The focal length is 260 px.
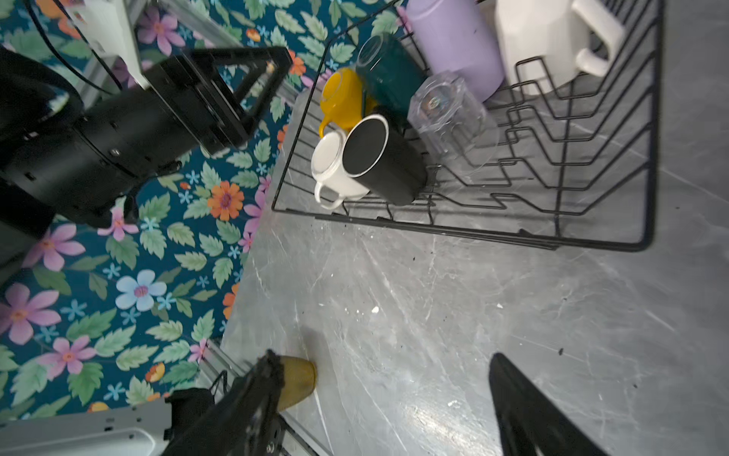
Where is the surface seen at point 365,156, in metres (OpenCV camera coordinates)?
(-0.019, -0.072, 0.308)

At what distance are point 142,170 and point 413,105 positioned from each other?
26.3 cm

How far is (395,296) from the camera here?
0.37 metres

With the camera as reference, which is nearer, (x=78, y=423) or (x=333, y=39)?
(x=78, y=423)

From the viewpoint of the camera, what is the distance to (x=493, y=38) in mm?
298

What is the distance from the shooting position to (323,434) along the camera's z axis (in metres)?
0.38

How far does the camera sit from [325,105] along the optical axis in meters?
0.41

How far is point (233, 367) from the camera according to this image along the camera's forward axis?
1.898 feet

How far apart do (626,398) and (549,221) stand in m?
0.15

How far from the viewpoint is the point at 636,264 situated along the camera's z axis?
0.23 m

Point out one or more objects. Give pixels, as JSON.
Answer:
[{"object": "dish rack", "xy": [473, 233]}]

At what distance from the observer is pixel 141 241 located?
603 millimetres

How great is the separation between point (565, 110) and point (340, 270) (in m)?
0.39

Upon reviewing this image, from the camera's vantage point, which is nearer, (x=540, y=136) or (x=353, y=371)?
(x=540, y=136)

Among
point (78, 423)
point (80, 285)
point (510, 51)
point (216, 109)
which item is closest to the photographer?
point (216, 109)

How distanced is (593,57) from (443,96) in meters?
0.15

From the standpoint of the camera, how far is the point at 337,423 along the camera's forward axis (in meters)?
0.37

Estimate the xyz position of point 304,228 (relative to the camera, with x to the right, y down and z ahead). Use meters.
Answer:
(-0.170, 0.017, 0.566)
